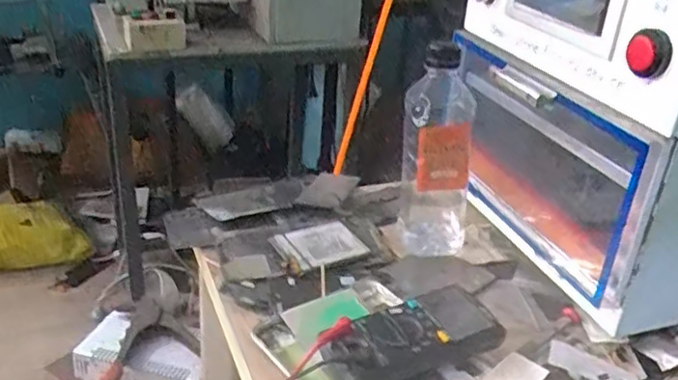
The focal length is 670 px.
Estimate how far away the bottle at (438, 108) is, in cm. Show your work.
Endpoints: (442, 40), (434, 255)
True size ~ 19.7 cm
Apparent size = sqrt((442 - 434)**2 + (255 - 40)**2) = 215 px
Depth = focal length * true size / apparent size = 670 * 19.7 / 215 = 61.4 cm
